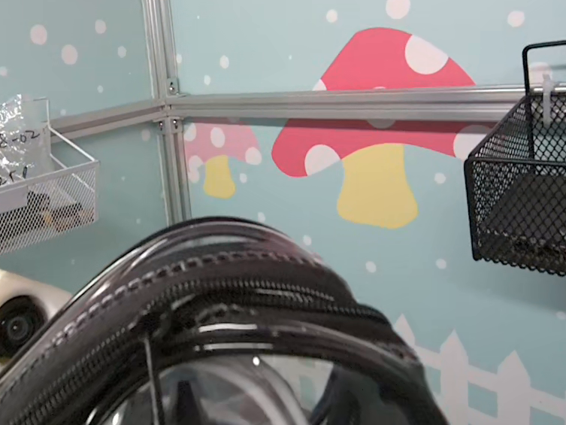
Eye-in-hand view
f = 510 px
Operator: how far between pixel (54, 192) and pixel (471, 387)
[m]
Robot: 0.538 m
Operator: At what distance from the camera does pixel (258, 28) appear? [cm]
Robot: 72.8 cm
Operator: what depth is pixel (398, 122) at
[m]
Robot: 0.649 m
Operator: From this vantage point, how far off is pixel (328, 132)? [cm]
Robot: 70.9 cm
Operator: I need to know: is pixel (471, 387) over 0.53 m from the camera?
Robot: yes
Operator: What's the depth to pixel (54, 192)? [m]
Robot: 0.572 m
